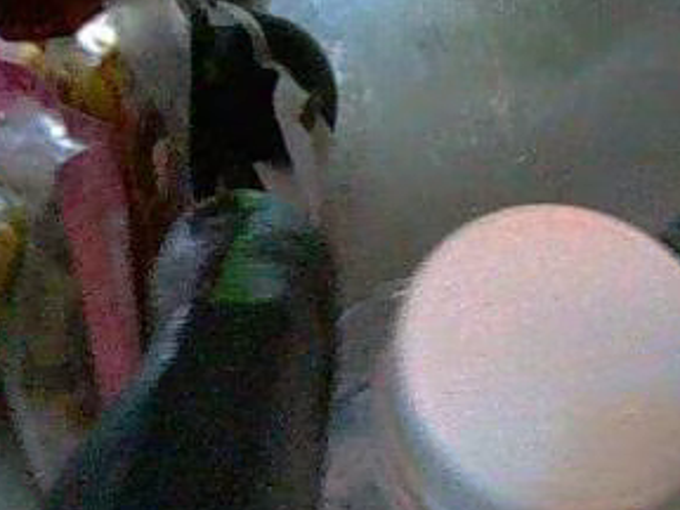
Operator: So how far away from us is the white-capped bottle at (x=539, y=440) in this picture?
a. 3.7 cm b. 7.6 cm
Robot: b. 7.6 cm
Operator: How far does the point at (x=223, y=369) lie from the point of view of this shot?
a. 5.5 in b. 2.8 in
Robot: b. 2.8 in
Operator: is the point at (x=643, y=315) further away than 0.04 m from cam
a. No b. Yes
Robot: b. Yes
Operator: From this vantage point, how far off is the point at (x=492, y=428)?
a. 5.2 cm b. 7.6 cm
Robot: b. 7.6 cm
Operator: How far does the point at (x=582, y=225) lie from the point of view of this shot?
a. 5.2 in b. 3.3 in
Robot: b. 3.3 in
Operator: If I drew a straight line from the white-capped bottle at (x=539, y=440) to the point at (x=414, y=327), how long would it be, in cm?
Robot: 1.4 cm
